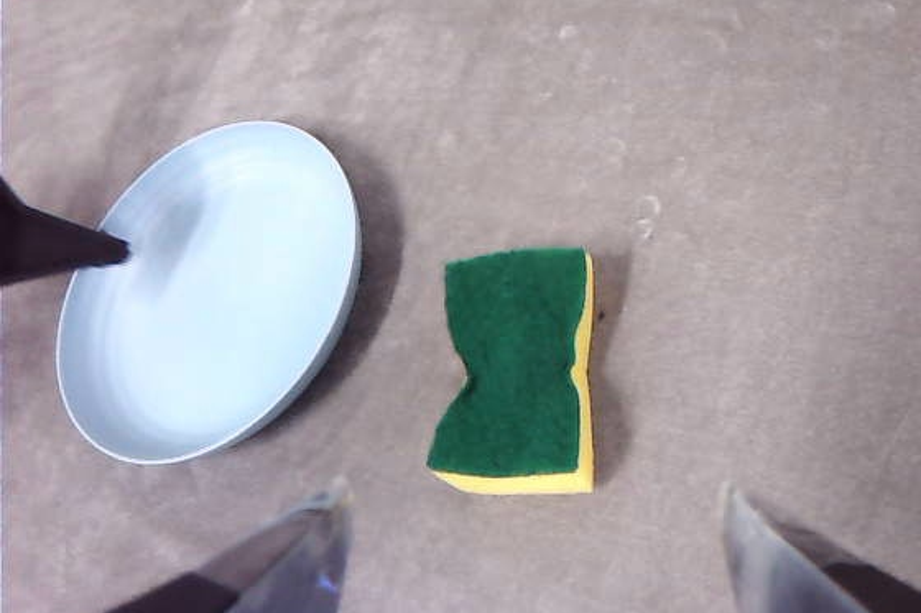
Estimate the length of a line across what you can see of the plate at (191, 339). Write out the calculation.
True span ≈ 19.5 cm
Opposite edges: (127, 460), (298, 128)
Span in pixels = √((298 - 127)² + (460 - 128)²) = 373 px
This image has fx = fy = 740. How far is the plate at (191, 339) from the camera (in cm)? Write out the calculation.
Distance from the camera = focal length · true span / span in pixels = 740 · 19.5 / 373 = 38.7 cm
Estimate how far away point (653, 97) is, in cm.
36.2
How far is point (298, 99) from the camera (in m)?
0.459
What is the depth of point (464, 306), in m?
0.320
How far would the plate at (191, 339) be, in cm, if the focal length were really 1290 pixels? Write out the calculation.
Distance from the camera = focal length · true span / span in pixels = 1290 · 19.5 / 373 = 67.4 cm
